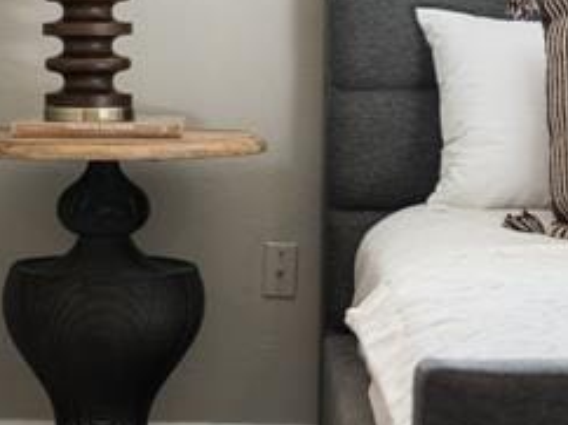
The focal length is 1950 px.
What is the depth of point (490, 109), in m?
3.574
